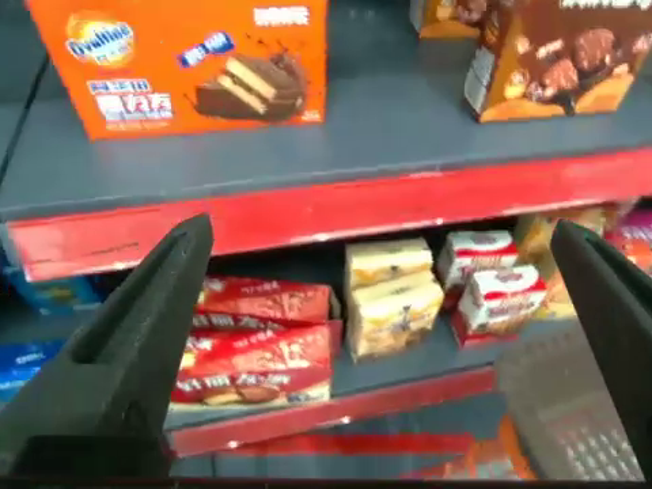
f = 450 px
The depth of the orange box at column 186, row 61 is 306 mm.
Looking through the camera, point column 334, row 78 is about 400 mm away.
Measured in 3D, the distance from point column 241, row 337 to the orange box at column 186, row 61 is 401 mm.
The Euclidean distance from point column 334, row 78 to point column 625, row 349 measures 360 mm.
